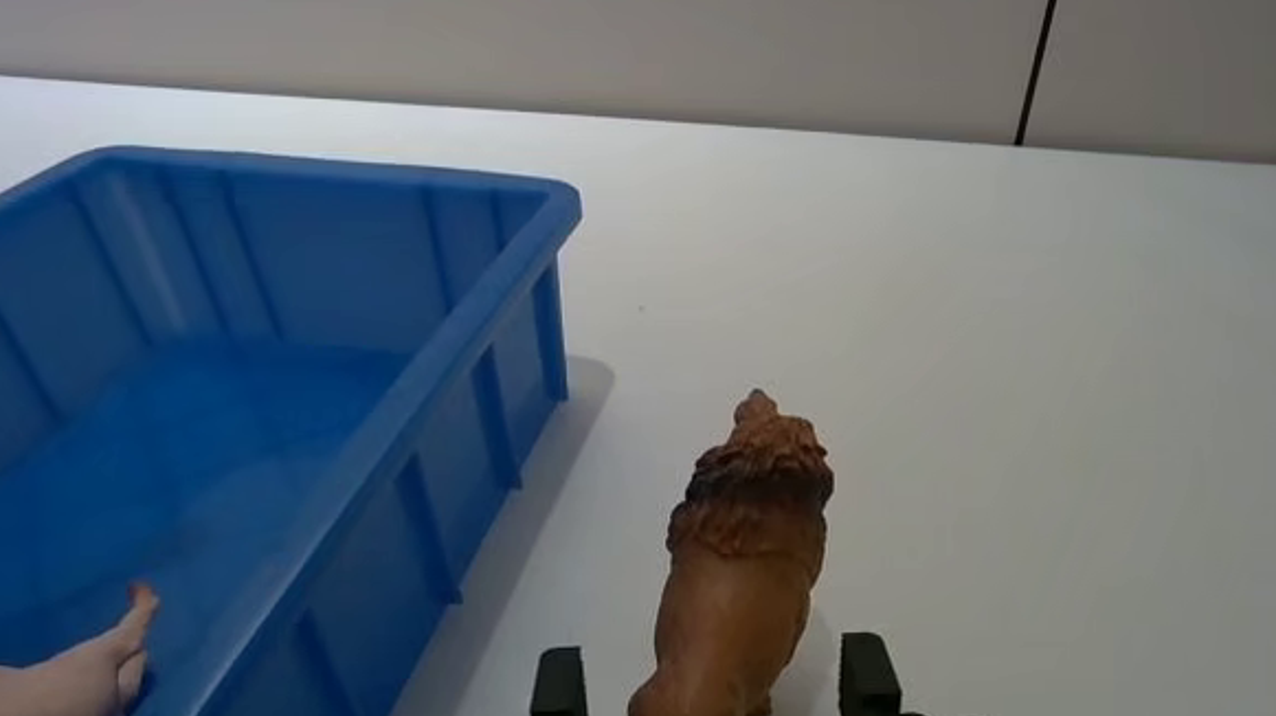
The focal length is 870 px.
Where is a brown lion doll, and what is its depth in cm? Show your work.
Position in the image: (736, 547)
Opposite edges: (657, 615), (796, 646)
Apparent size = sqrt((796 - 657)**2 + (646 - 615)**2) = 142 px
True size ~ 3.0 cm
Distance = focal length * true size / apparent size = 870 * 3.0 / 142 = 18.4 cm
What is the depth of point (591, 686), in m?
0.217
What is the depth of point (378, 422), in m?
0.183
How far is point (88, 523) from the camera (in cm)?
25.6
